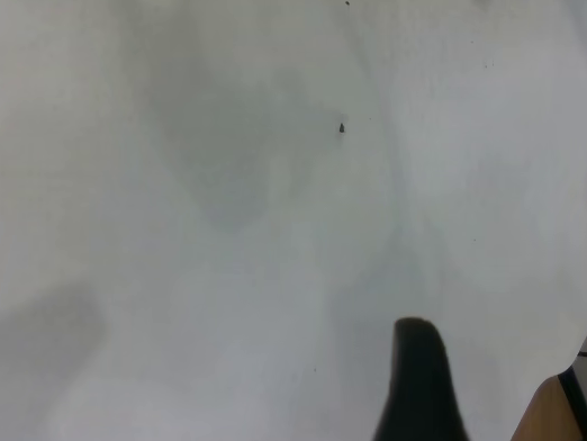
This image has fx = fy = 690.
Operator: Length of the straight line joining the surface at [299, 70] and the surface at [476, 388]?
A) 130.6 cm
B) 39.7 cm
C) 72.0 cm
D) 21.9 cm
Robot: D
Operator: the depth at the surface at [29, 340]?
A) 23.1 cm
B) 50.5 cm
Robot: A
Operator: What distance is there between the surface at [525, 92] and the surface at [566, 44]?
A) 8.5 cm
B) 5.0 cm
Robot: A
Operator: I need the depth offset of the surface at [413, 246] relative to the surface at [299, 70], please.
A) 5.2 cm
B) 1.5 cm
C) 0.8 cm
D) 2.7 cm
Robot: A
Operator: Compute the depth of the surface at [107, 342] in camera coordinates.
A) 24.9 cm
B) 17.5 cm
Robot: A
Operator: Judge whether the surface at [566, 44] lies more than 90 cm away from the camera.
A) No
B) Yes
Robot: A
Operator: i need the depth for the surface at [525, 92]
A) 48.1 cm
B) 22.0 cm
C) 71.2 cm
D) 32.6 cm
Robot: A
